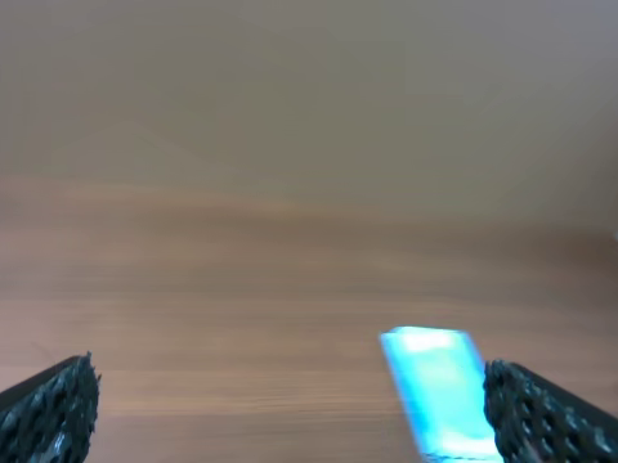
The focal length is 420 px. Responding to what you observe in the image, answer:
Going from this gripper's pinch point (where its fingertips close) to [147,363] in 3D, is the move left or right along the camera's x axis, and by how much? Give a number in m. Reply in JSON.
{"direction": "left", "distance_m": 0.122}

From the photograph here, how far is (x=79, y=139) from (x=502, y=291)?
1.924ft

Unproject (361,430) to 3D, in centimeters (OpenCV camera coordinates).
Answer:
(3.8, 14.5, 30.3)

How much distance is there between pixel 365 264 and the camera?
514 millimetres

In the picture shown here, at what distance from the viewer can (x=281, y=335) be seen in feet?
1.235

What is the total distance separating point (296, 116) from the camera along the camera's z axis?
1.935ft

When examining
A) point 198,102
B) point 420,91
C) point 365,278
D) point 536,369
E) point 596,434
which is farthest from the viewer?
point 420,91

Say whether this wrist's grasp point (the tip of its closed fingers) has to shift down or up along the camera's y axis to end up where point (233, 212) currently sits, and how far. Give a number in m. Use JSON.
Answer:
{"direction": "up", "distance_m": 0.060}

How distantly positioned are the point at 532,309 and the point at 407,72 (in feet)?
1.149

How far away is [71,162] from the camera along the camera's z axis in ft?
1.864

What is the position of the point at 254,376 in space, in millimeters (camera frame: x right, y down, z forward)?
(-44, 115, 329)

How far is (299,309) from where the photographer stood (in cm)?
41.3

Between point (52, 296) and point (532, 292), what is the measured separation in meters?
0.536

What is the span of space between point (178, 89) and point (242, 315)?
0.329 meters

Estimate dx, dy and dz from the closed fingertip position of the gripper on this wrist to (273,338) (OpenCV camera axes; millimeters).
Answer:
(-28, 61, 275)

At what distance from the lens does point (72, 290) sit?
0.377 meters

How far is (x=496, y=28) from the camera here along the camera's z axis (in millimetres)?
576

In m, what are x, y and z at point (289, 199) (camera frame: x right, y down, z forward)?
(-0.031, -0.049, 0.648)

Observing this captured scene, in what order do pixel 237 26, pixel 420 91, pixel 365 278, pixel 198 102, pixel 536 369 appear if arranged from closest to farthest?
pixel 536 369
pixel 365 278
pixel 237 26
pixel 198 102
pixel 420 91

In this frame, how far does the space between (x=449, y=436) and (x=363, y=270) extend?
22.4 cm

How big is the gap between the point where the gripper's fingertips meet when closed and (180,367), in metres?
0.258

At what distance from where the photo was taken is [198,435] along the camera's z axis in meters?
0.276

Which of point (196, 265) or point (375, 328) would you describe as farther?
point (196, 265)

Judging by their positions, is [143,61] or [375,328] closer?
[375,328]

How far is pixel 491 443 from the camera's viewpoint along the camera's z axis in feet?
1.002

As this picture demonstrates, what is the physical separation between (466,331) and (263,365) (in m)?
0.220

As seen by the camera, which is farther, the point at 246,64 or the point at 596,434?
the point at 246,64
